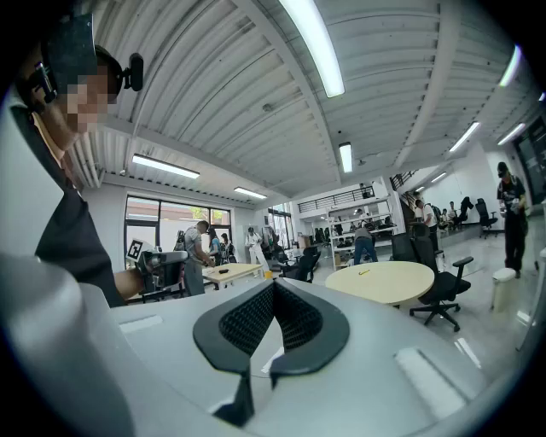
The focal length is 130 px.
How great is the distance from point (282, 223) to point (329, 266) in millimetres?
2985

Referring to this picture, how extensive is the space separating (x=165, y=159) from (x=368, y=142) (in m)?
4.201

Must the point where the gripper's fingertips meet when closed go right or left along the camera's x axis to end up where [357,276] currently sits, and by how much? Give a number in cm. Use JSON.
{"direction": "right", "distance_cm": 81.8}

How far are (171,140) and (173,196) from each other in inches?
88.47

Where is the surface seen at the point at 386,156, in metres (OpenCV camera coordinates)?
(3.077, -1.649, 2.738)

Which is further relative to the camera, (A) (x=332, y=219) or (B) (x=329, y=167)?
(A) (x=332, y=219)

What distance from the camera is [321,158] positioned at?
2824 mm

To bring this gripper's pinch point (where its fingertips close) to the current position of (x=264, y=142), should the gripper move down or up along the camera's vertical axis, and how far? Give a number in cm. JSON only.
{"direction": "up", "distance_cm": 137.7}

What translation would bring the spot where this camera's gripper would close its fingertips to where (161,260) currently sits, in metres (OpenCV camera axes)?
(-0.294, 0.066, 0.158)

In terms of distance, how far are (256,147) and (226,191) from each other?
2.316 m

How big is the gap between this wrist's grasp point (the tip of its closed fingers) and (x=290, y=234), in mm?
6334

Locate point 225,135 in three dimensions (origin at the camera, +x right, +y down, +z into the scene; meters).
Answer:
(-0.807, -1.304, 1.809)

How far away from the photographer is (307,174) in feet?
11.975

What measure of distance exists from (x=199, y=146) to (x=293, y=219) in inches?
201.02

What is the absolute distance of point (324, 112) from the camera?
154.2 centimetres

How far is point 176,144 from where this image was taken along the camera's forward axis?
5.304ft

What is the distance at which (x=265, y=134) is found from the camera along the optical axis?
6.371 ft

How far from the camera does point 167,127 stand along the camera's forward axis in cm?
132.2

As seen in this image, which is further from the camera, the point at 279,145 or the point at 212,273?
the point at 279,145

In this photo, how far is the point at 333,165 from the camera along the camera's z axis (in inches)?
110.25

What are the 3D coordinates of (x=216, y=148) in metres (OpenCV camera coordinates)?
(-1.083, -1.224, 2.079)

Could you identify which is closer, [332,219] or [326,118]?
[326,118]

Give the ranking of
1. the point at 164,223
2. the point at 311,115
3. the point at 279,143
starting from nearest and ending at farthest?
the point at 311,115
the point at 279,143
the point at 164,223

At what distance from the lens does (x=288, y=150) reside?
96.92 inches

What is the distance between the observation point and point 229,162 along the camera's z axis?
8.461ft

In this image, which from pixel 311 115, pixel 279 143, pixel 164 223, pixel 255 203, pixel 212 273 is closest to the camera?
pixel 311 115

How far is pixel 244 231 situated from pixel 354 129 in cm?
446.6
